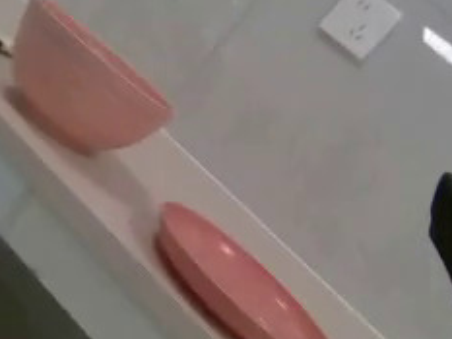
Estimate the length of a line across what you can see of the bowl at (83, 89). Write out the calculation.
True size ≈ 13.2 cm
Edges: (19, 25), (137, 143)
Apparent size = √((137 - 19)² + (143 - 25)²) = 167 px
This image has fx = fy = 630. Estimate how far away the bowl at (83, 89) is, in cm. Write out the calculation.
Depth = focal length × true size / apparent size = 630 × 13.2 / 167 = 49.8 cm
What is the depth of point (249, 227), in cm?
87.6
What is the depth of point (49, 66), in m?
0.47
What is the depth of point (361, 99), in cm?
95.5
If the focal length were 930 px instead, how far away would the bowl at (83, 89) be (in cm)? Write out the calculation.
Depth = focal length × true size / apparent size = 930 × 13.2 / 167 = 73.5 cm
